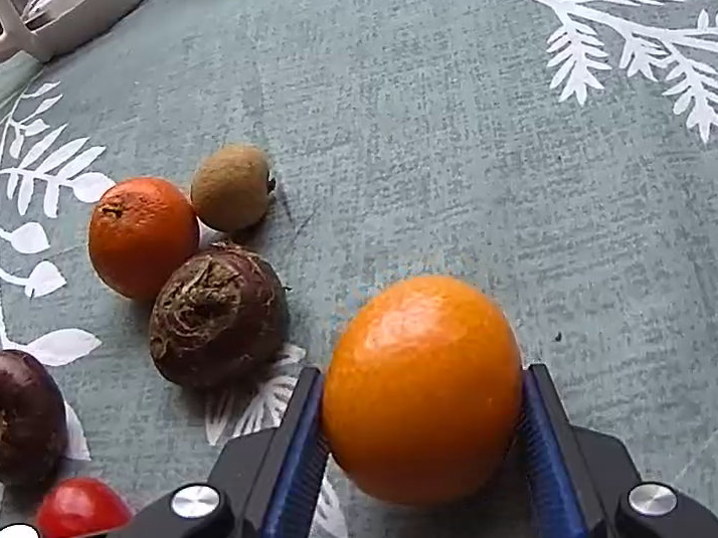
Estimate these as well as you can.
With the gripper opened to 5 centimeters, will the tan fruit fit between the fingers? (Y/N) Y
